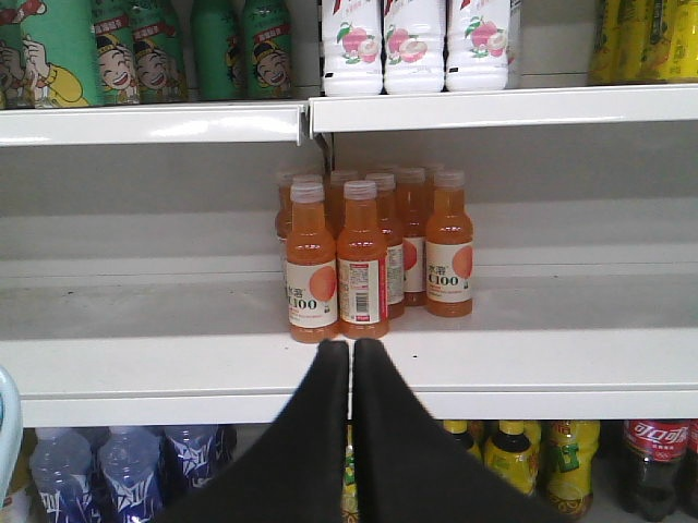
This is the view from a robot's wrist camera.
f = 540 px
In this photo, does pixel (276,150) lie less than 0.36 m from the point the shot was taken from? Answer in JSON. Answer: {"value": false}
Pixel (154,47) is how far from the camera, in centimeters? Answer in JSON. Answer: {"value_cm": 68.0}
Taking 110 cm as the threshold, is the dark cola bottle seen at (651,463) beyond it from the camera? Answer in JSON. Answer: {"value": false}
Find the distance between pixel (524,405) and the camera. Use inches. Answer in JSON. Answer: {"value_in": 22.1}
